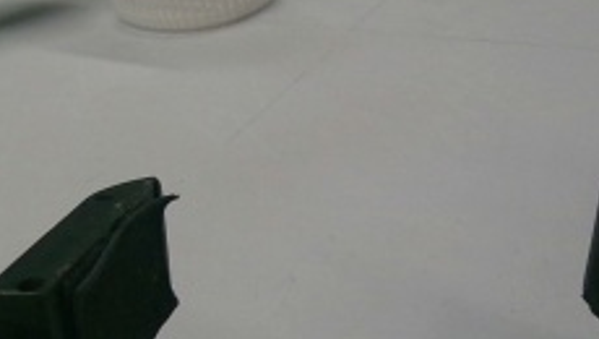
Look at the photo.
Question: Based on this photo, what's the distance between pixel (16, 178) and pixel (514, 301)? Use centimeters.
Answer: It comes to 22.3 cm.

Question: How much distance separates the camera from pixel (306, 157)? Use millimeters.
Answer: About 246 mm from the camera.

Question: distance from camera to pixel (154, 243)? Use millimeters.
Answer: Close to 89 mm.

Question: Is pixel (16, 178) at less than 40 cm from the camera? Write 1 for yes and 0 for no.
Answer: 1

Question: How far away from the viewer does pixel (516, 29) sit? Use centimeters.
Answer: 32.0 cm from the camera.

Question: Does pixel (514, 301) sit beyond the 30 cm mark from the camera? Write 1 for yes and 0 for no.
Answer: 0

